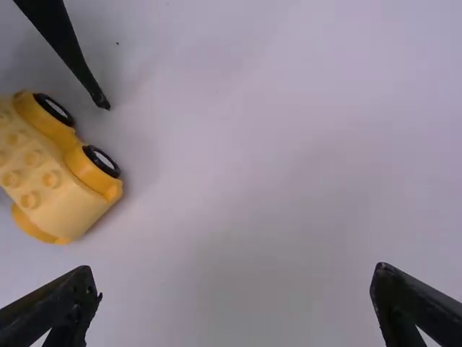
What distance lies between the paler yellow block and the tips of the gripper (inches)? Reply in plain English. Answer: Straight-line range from the fingertips to the paler yellow block: 4.5 inches.
